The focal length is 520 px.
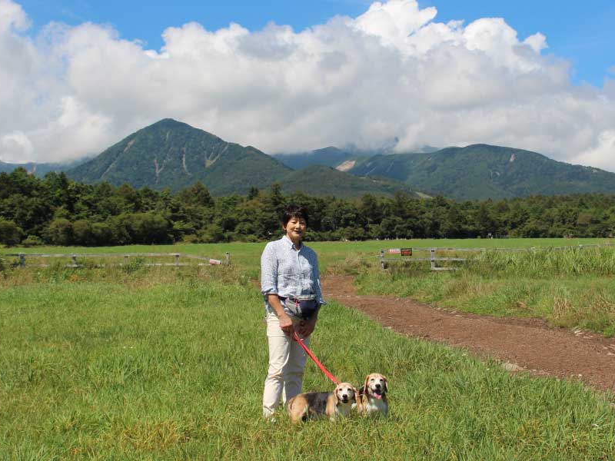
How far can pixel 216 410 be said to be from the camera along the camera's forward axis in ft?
14.8

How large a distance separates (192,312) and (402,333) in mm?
4319

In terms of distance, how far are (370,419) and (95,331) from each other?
5.78 meters

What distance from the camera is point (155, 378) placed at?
5.76 metres

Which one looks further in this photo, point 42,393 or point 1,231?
point 1,231

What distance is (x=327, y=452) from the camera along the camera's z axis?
12.1 ft

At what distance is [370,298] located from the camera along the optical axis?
15.8 metres

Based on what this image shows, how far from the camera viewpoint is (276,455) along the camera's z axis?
3.61 m

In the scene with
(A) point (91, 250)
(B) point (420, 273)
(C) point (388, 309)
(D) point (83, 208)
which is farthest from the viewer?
(D) point (83, 208)

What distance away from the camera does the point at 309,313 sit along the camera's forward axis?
4445mm

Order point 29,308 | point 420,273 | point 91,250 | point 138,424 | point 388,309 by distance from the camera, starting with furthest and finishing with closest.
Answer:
point 91,250 → point 420,273 → point 388,309 → point 29,308 → point 138,424

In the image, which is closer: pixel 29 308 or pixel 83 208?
pixel 29 308

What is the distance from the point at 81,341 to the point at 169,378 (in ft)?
8.83

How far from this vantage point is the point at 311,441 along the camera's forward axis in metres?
3.89

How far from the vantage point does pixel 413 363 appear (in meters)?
6.33

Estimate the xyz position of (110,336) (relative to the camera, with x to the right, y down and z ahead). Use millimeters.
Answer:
(-3074, 1661, 8095)

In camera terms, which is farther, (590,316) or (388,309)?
(388,309)

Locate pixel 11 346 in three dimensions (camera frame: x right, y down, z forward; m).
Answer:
(-4.18, 1.65, 7.34)

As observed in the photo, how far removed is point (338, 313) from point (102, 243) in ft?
180

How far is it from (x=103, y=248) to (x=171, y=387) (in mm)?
49697

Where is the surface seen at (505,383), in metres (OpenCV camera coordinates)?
(2.00, 1.55, 5.22)

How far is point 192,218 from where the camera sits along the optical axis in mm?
79055

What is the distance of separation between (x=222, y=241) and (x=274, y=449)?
239 feet
